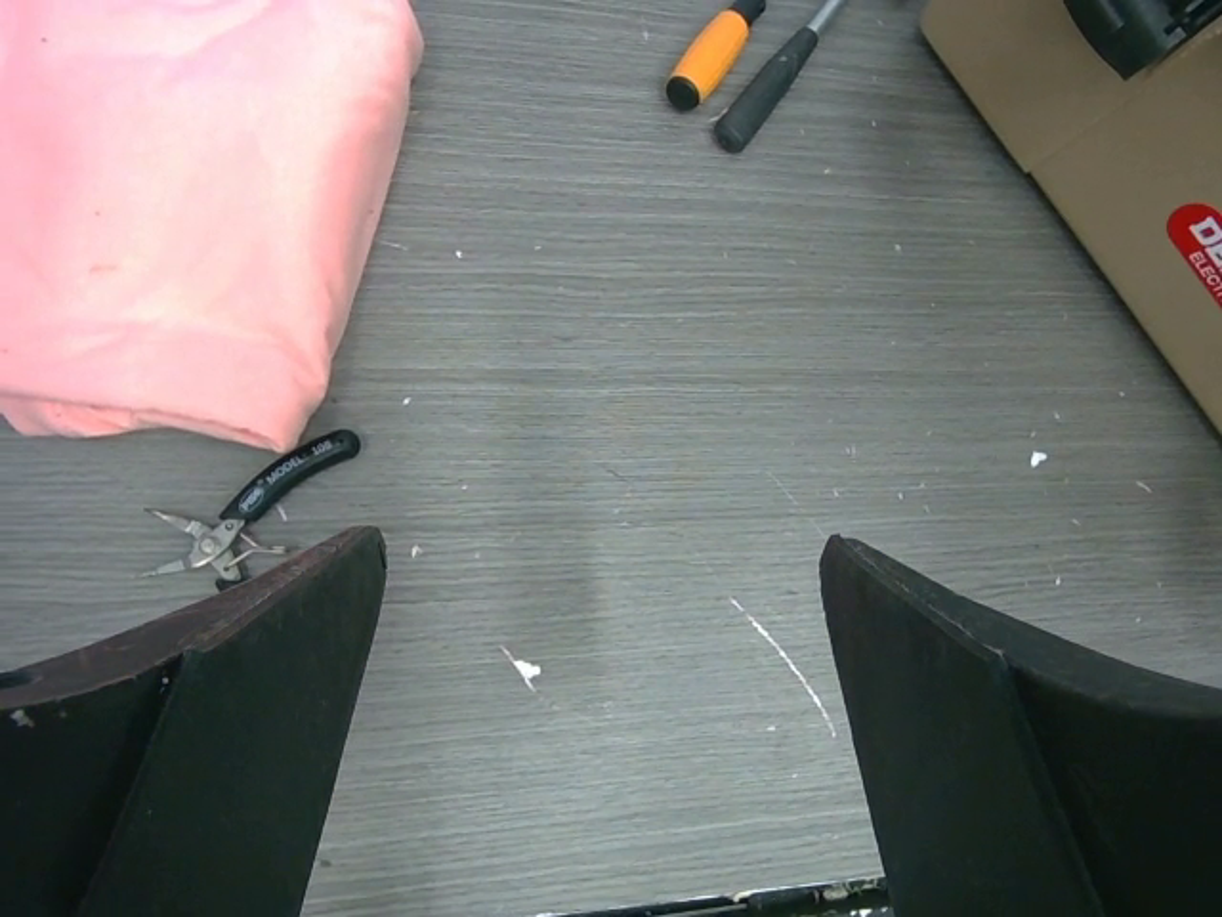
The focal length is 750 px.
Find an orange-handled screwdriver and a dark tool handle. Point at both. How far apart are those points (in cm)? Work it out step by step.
Orange-handled screwdriver: at (711, 56), depth ≈ 35.9 cm
Dark tool handle: at (337, 447), depth ≈ 30.5 cm
Gap in the image plane ≈ 24.9 cm
Depth gap = 35.9 - 30.5 = 5.4 cm
Straight-line distance = √(gap in the image plane² + depth gap²) = √(24.9² + 5.4²) = 25.5 cm
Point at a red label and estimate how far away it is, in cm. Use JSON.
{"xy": [1194, 228], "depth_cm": 34.2}
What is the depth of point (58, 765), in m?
0.061
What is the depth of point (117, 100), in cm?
28.5
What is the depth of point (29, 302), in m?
0.275
